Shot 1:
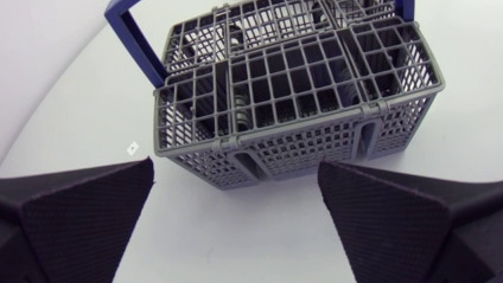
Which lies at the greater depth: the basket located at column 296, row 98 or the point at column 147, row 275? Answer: the point at column 147, row 275
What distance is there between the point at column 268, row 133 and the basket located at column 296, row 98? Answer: Just about 3.0 cm.
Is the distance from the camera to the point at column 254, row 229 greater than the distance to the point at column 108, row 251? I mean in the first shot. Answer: Yes.
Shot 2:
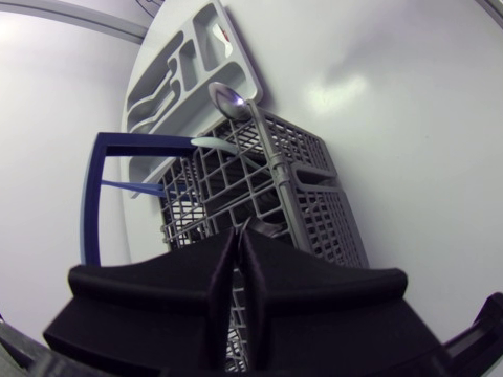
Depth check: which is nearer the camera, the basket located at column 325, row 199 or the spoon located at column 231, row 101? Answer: Pretty sure it's the spoon.
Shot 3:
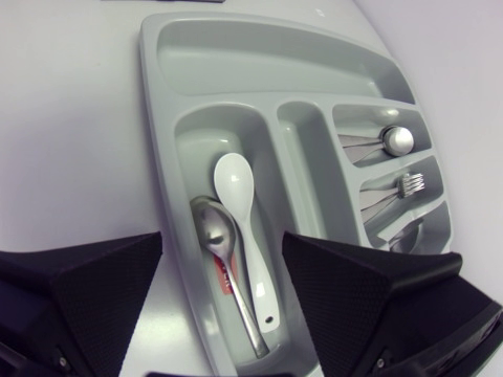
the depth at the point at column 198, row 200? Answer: The camera is 14.9 cm from the point at column 198, row 200.
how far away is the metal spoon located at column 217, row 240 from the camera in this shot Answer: Around 14.6 cm.
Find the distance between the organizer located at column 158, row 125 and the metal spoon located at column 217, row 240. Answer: The distance is about 7.8 cm.
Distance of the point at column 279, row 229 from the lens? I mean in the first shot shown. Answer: Close to 26.2 cm.
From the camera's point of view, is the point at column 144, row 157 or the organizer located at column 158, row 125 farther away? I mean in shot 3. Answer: The farther one is the point at column 144, row 157.
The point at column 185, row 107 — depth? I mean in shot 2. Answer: Its depth is about 36.6 cm.
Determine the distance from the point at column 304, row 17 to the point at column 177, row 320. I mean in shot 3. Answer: The distance is about 39.9 cm.
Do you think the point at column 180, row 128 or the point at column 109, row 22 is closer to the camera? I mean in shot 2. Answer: The point at column 180, row 128 is nearer.
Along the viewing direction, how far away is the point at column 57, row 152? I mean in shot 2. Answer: Looks like 54.4 cm.
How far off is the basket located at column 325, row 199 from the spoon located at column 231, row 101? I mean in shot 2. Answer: About 10.5 cm apart.
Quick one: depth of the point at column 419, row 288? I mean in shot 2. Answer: Roughly 17.0 cm from the viewpoint.
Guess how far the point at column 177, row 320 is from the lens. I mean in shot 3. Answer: The depth is 13.0 cm.
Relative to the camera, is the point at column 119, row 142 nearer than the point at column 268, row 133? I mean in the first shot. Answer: No.
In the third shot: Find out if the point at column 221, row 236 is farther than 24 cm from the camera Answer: No.
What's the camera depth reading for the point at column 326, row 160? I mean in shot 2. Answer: 22.8 cm, roughly.
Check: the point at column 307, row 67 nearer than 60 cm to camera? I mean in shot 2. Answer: Yes.
